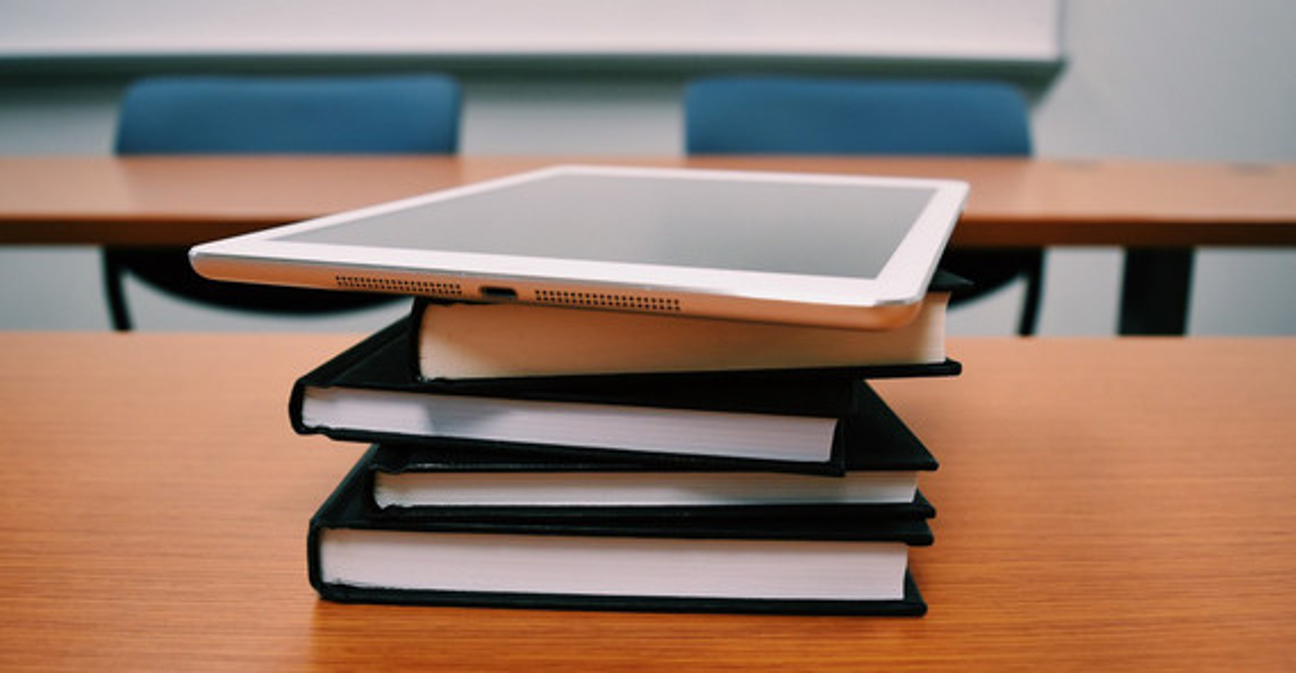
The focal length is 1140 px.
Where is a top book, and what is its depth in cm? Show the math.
Position in the image: (655, 342)
Edges: (414, 346), (942, 337)
Size in pixels = √((942 − 414)² + (346 − 337)²) = 528 px
Actual size ≈ 12.6 cm
Distance = focal length × actual size ÷ size in pixels = 1140 × 12.6 ÷ 528 = 27.2 cm
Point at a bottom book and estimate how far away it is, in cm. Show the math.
Position in the image: (617, 560)
Edges: (308, 551), (908, 569)
Size in pixels = √((908 − 308)² + (569 − 551)²) = 600 px
Actual size ≈ 14.1 cm
Distance = focal length × actual size ÷ size in pixels = 1140 × 14.1 ÷ 600 = 26.8 cm
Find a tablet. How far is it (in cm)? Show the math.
Position in the image: (633, 242)
Edges: (189, 255), (946, 235)
Size in pixels = √((946 − 189)² + (255 − 235)²) = 757 px
Actual size ≈ 17.9 cm
Distance = focal length × actual size ÷ size in pixels = 1140 × 17.9 ÷ 757 = 27.0 cm
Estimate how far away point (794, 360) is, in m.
0.27
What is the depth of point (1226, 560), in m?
0.28
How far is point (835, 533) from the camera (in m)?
0.26
